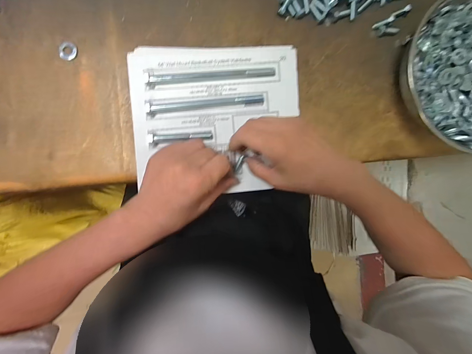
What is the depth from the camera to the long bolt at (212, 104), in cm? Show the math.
Edge pixels: (148, 110), (264, 96)
True size parallel to the image plane ≈ 15.7 cm
Size in the image = √((264 − 148)² + (110 − 96)²) = 117 px
Focal length ≈ 240 px
Depth = focal length × true size / size in the image = 240 × 15.7 / 117 = 32.2 cm
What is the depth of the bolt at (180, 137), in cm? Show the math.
Edge pixels: (148, 138), (213, 136)
True size parallel to the image plane ≈ 8.6 cm
Size in the image = √((213 − 148)² + (138 − 136)²) = 65 px
Depth = focal length × true size / size in the image = 240 × 8.6 / 65 = 31.8 cm
